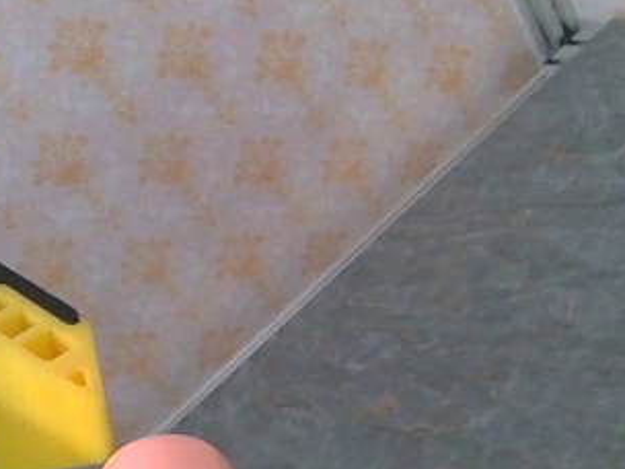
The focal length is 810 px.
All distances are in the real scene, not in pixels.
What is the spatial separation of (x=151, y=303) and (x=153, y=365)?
64mm

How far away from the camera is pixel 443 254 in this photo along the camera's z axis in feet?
2.218

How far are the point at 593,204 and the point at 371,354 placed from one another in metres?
0.197

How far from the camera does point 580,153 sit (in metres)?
0.684

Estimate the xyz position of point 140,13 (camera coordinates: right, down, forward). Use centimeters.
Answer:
(-14.7, -18.7, 69.2)

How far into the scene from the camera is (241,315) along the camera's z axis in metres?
0.805

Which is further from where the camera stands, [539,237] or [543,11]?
[543,11]

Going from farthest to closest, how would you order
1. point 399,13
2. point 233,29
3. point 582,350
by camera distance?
1. point 399,13
2. point 233,29
3. point 582,350

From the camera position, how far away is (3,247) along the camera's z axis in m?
0.675

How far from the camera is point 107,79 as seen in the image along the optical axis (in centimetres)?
69.0

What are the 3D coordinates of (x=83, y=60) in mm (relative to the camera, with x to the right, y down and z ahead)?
(-194, -146, 676)

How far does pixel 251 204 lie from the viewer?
0.783 m

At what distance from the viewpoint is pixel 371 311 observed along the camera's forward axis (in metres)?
0.667

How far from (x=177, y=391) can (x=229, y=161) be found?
0.766 ft

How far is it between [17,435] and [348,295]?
0.518 m

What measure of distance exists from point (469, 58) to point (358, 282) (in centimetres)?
29.5

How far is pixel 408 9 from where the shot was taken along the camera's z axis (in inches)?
32.22

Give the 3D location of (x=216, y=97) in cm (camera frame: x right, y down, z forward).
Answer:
(-8.9, -12.3, 74.3)

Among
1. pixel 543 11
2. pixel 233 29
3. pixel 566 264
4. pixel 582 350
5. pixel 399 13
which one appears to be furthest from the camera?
pixel 543 11

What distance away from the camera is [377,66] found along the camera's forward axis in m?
0.817

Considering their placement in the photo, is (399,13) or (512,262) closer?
(512,262)

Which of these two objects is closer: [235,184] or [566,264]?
[566,264]

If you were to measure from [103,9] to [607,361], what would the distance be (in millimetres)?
472
